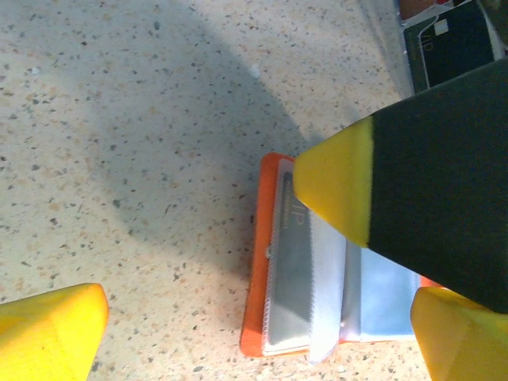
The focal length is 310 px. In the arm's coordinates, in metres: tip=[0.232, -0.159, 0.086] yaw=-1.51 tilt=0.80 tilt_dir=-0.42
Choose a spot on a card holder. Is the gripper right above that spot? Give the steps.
Card holder: pixel (274, 263)
Spot straight below the gripper: (195, 283)
Gap right in the picture: about 0.032 m
Gap up in the picture: about 0.010 m
Picture right, in the arm's axes = (cos(yaw), sin(yaw)) = (cos(-1.51), sin(-1.51)) = (0.061, -0.998)
Picture up, in the arm's axes = (-sin(yaw), cos(yaw)) = (0.998, 0.061)
Move = gap right * picture right + gap up * picture up = 0.032 * (0.061, -0.998) + 0.010 * (0.998, 0.061) = (0.012, -0.031) m
Goal = tip + move = (0.232, -0.159) + (0.012, -0.031) = (0.244, -0.190) m
Distance to move = sqrt(0.012^2 + (-0.031)^2) = 0.033 m
Lined up (within 0.02 m)? 0.033 >= 0.02, so no
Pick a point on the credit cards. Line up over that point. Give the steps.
Credit cards: pixel (456, 48)
Spot straight below the gripper: (195, 283)
Gap right in the picture: about 0.186 m
Gap up in the picture: about 0.172 m
Picture right, in the arm's axes = (cos(yaw), sin(yaw)) = (cos(-1.51), sin(-1.51)) = (0.061, -0.998)
Picture up, in the arm's axes = (-sin(yaw), cos(yaw)) = (0.998, 0.061)
Move = gap right * picture right + gap up * picture up = 0.186 * (0.061, -0.998) + 0.172 * (0.998, 0.061) = (0.183, -0.175) m
Goal = tip + move = (0.232, -0.159) + (0.183, -0.175) = (0.415, -0.334) m
Distance to move = sqrt(0.183^2 + (-0.175)^2) = 0.253 m
Lined up already (within 0.02 m)? 0.253 >= 0.02, so no
